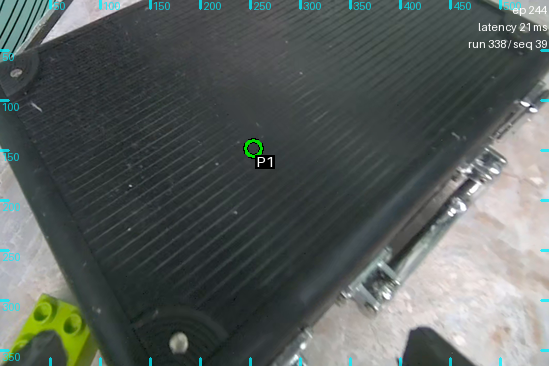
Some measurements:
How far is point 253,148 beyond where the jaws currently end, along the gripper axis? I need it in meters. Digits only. 0.083
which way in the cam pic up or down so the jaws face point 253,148 up
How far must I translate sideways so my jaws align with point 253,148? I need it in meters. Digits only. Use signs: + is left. -0.009
